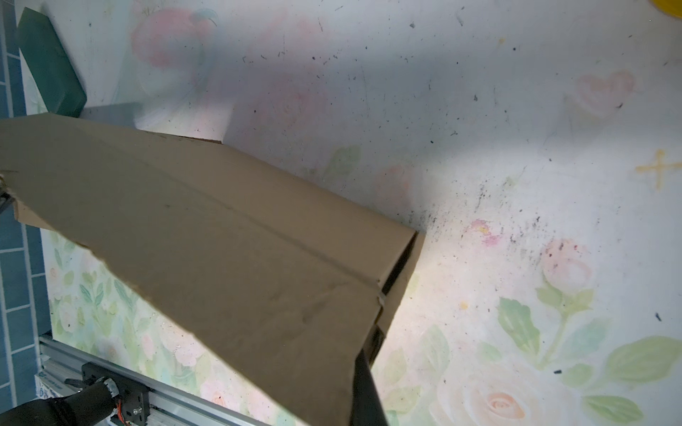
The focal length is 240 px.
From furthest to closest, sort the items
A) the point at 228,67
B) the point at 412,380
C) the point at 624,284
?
the point at 228,67 > the point at 412,380 > the point at 624,284

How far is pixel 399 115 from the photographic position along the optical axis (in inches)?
9.60

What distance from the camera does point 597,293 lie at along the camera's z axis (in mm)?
200

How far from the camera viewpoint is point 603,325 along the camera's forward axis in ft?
0.655

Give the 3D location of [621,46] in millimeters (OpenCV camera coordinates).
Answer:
(209, -127, 184)

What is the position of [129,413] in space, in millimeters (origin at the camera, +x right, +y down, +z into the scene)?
(-406, 330, 445)

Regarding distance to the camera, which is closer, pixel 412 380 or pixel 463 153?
pixel 463 153

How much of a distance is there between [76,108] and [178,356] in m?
0.453

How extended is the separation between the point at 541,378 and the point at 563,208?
0.475 ft

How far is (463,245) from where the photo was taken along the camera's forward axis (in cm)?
23.3

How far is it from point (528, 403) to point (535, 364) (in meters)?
0.037

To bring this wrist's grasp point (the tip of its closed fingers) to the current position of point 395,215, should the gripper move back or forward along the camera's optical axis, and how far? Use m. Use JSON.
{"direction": "forward", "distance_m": 0.159}

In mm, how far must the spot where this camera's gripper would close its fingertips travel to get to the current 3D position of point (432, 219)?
178

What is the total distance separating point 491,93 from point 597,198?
11.8 cm

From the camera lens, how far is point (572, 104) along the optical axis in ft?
0.643

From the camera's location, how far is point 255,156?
1.020 ft

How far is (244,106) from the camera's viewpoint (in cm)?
31.1

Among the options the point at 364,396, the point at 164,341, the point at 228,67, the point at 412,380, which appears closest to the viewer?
the point at 364,396

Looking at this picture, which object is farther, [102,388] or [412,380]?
[102,388]

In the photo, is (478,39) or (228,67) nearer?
(478,39)

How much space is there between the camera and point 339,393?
0.071 meters

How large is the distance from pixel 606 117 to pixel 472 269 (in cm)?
15.3

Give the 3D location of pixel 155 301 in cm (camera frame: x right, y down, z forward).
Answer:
(-6.9, 2.7, 8.6)

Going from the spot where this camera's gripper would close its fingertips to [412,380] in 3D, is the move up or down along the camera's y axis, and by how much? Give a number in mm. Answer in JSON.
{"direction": "down", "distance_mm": 109}

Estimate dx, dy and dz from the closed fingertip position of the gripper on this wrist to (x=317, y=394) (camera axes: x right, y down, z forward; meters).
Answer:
(-0.008, -0.003, -0.024)

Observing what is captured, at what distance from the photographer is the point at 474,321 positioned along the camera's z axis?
235mm

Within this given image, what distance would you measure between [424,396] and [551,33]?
33.6cm
